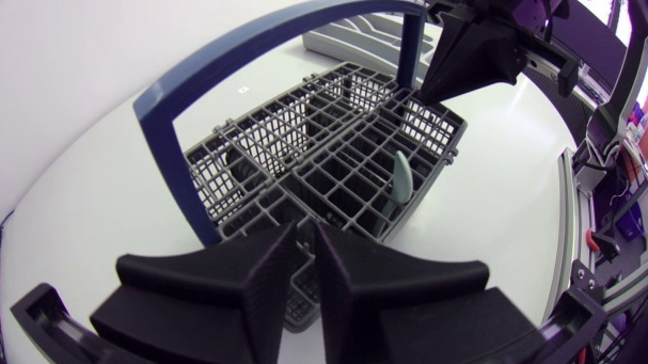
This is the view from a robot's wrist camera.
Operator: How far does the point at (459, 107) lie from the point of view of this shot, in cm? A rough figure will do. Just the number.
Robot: 40
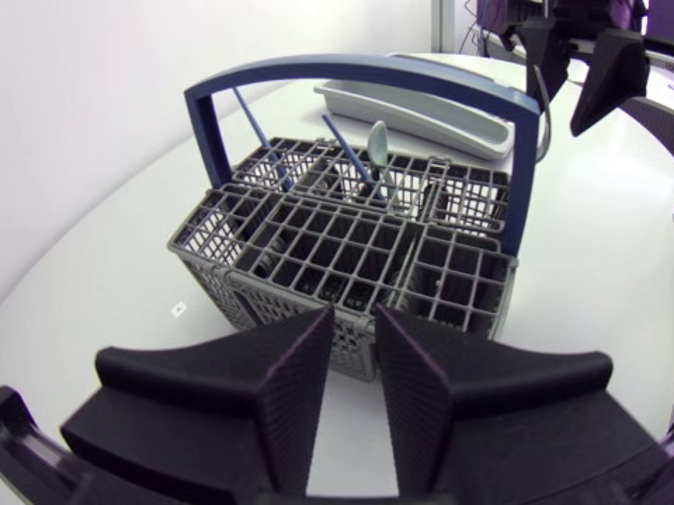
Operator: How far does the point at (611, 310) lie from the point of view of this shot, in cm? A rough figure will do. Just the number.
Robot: 23
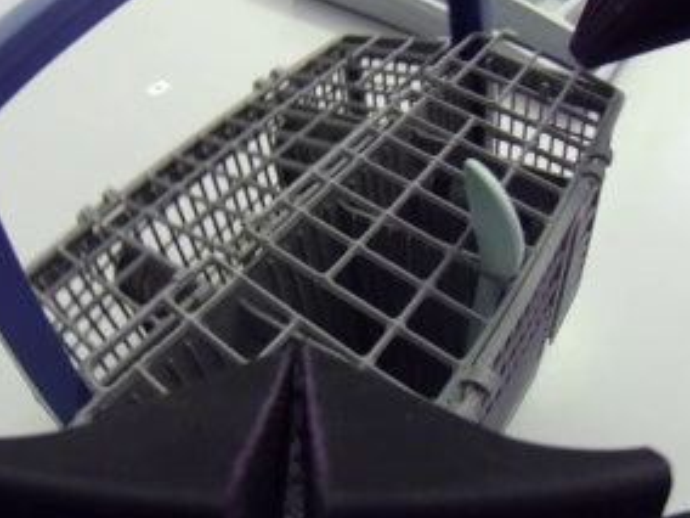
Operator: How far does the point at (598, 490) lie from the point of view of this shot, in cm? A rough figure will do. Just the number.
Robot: 4
